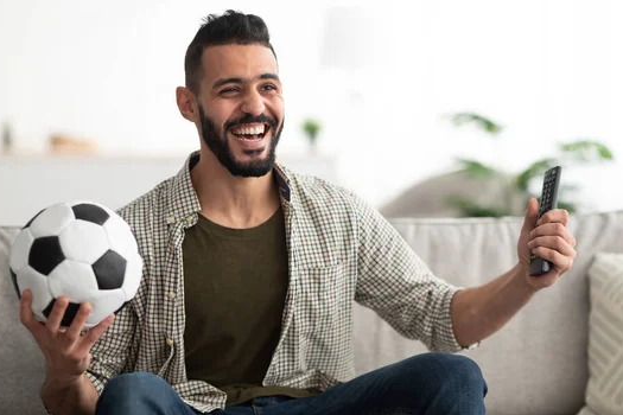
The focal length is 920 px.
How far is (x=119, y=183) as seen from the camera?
4657mm

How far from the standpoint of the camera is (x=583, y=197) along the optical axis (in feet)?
15.4

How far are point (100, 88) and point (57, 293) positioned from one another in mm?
4118

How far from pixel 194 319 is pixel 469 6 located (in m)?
3.92

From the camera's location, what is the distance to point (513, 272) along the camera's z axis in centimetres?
172

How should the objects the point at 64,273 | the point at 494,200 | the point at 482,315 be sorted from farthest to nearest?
the point at 494,200, the point at 482,315, the point at 64,273

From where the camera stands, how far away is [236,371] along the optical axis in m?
1.75

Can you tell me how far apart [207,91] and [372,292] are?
0.53 meters

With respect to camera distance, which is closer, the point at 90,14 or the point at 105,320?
the point at 105,320

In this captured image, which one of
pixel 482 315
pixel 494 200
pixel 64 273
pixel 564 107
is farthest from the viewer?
pixel 564 107

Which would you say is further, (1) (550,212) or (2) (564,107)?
(2) (564,107)

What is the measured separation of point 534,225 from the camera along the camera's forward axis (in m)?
1.66

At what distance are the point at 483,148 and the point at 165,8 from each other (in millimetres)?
1996

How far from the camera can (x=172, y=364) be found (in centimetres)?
173

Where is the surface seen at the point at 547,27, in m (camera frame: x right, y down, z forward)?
(1.32, -1.01, 5.14)

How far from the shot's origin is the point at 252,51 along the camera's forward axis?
6.10ft

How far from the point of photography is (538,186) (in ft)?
13.3

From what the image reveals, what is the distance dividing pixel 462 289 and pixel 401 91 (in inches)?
140

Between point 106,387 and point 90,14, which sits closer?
point 106,387

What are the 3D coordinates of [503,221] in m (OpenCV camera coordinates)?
(0.46, 0.03, 2.17)

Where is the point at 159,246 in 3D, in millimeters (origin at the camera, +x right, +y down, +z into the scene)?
(-292, 74, 1763)

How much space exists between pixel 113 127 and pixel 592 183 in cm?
272

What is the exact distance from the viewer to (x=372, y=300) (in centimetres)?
189
